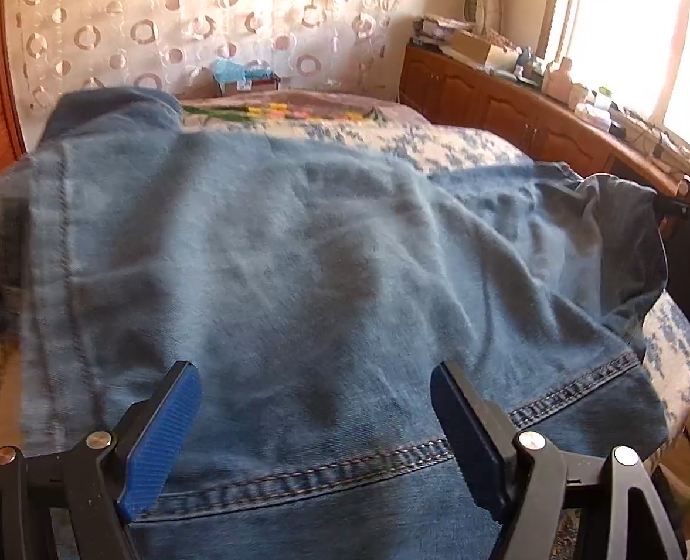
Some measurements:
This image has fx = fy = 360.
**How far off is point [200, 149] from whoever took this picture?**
Close to 172 mm.

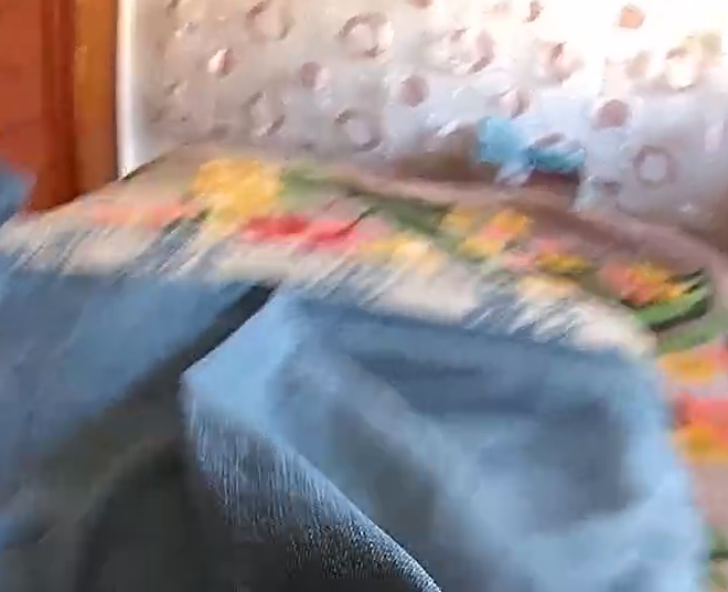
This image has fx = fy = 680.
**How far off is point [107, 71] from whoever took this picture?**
Close to 2266 mm.

